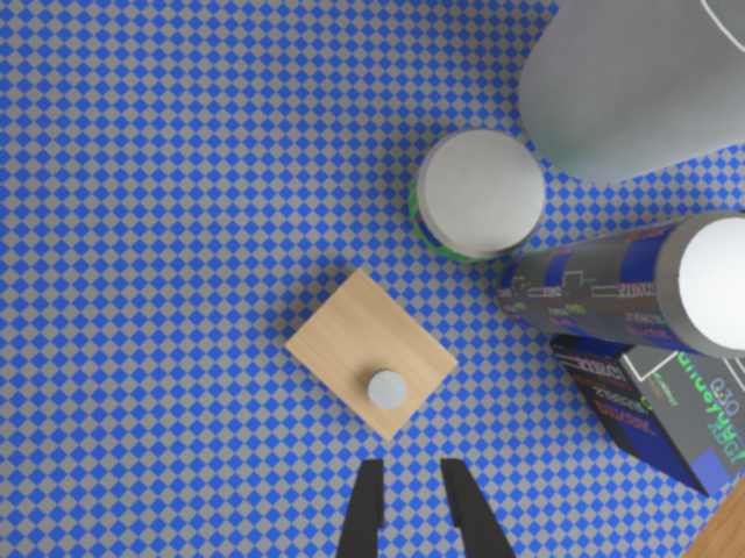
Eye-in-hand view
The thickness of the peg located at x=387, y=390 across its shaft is 23 millimetres.
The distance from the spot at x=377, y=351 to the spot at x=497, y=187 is 128 millimetres.
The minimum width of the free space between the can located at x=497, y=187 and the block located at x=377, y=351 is 45 millimetres.
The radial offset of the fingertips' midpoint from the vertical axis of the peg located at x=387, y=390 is 4 millimetres.
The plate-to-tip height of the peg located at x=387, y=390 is 9 millimetres.
